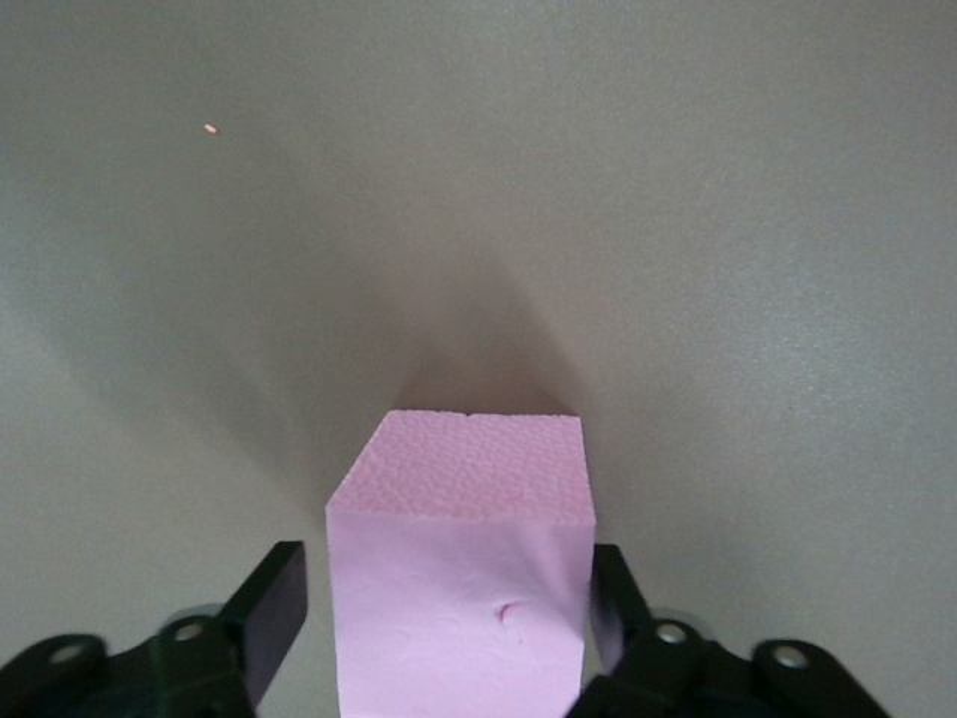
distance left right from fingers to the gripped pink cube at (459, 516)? 0.5 cm right
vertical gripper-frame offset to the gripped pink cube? 3.3 cm up
